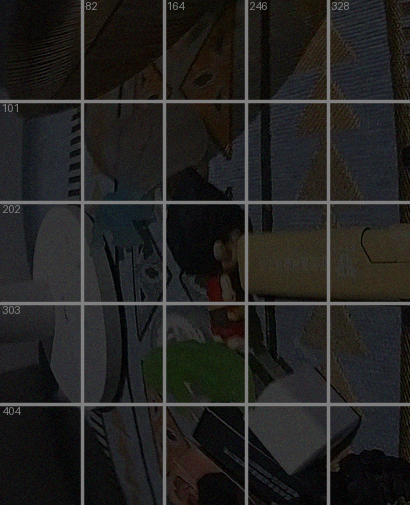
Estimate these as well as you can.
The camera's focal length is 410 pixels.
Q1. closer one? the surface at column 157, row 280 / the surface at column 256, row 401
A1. surface at column 256, row 401

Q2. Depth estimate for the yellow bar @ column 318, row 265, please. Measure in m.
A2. 0.132

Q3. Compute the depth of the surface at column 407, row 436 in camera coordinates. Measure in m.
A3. 0.120

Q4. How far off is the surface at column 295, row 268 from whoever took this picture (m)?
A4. 0.140

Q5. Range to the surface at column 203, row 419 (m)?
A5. 0.158

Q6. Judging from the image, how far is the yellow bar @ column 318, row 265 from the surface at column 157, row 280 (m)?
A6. 0.117

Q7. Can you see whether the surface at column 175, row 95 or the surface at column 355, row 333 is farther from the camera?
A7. surface at column 175, row 95

